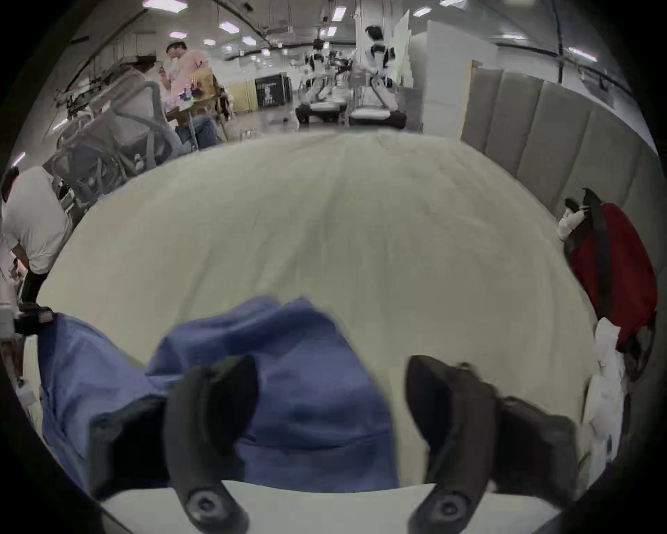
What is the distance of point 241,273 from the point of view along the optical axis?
0.184m

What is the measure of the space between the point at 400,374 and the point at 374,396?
2.5 cm

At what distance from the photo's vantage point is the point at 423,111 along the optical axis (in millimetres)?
1802

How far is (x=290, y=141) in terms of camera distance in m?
0.470

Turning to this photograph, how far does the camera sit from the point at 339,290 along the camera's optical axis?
0.170 m

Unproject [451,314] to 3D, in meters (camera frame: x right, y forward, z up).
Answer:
(0.102, 0.149, -0.041)

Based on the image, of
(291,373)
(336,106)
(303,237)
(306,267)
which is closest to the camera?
(291,373)

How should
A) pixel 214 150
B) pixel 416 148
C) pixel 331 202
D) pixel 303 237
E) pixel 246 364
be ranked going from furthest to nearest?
pixel 214 150 → pixel 416 148 → pixel 331 202 → pixel 303 237 → pixel 246 364

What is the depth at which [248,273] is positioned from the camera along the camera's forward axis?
0.184m

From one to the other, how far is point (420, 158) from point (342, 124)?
291.1cm

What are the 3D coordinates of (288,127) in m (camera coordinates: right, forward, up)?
(-0.719, 2.597, 2.233)

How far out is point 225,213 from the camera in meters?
0.253

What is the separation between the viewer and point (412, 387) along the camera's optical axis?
0.278 feet

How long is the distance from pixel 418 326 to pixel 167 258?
11.77 inches

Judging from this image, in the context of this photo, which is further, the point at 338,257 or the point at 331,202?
the point at 331,202

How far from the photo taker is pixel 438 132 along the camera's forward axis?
6.512 ft

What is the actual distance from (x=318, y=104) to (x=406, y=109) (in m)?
1.362

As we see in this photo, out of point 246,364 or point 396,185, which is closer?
point 246,364

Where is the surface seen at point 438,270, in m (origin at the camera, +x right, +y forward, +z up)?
(0.105, 0.179, -0.003)

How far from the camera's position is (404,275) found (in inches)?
6.98

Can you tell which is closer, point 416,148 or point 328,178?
point 328,178

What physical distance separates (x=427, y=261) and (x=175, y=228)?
351 mm

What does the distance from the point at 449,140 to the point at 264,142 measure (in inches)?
24.57
